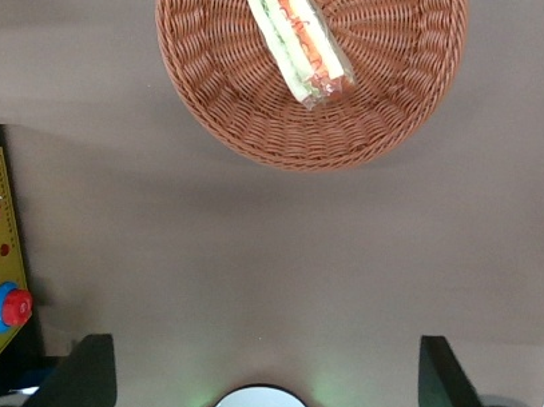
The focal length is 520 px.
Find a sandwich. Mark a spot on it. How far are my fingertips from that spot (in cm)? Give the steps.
Where the fingertips would meet: at (271, 343), depth ~ 16.3 cm
Sandwich: at (300, 32), depth ~ 45.1 cm
Forward = object depth - fingertip depth = 45.1 - 16.3 = 28.8 cm
Right of the fingertips ~ 0.4 cm
Down from the fingertips ~ -17.9 cm
Distance = sqrt(forward**2 + right**2 + down**2) = sqrt(28.8**2 + 0.4**2 + (-17.9)**2) = 33.9 cm
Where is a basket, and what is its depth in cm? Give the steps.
Pixel: (413, 78)
Edge pixels: (155, 10), (465, 10)
Span in the image = 465 - 155 = 310 px
Physical span ~ 28.9 cm
Depth = focal length * physical span / span in the image = 520 * 28.9 / 310 = 48.5 cm
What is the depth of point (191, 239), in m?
0.638
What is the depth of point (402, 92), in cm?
53.8
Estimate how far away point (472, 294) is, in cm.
66.0
